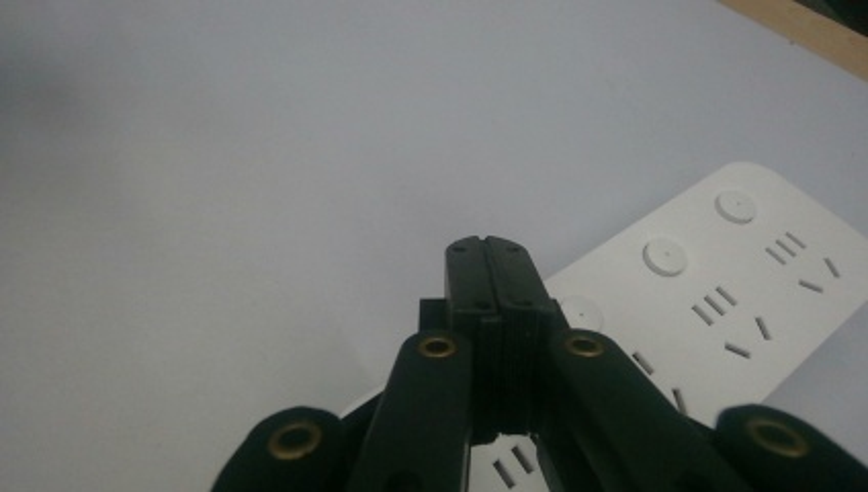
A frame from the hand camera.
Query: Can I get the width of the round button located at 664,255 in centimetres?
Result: About 1.4 centimeters, judging by the image.
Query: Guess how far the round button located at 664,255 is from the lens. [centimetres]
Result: Approximately 15.5 centimeters.
